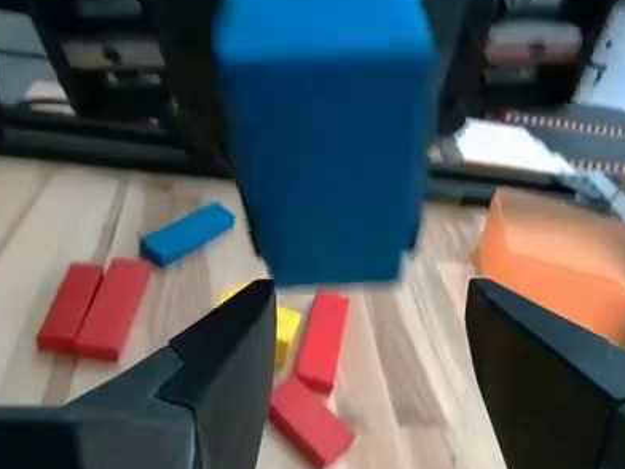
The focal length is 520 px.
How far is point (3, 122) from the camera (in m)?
0.512
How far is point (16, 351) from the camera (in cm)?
34.4
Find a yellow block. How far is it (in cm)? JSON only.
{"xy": [289, 316], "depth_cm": 38.8}
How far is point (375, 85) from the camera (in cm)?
7.4
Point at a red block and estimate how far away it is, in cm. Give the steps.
Location: (303, 418)
Endpoints: (287, 440), (325, 405)
Size in the image = √((325 − 287)² + (440 − 405)²) = 52 px
Physical size ≈ 3.2 cm
Distance from the camera = focal length × physical size / size in the image = 520 × 3.2 / 52 = 32.0 cm
